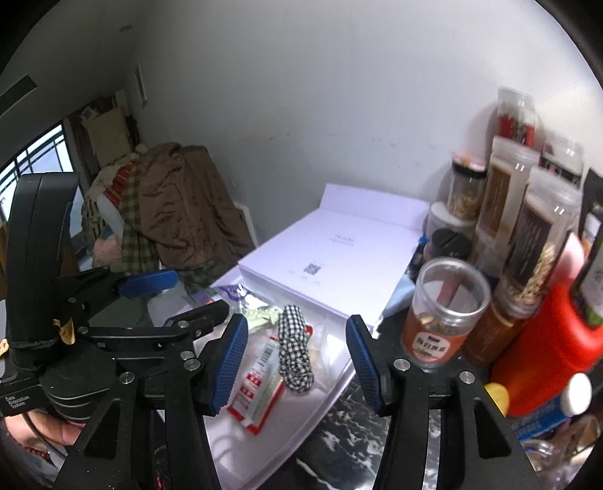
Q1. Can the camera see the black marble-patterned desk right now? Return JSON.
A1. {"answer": true}

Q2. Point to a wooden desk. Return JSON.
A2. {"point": null}

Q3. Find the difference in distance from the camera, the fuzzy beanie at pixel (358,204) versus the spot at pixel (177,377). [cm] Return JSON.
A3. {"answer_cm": null}

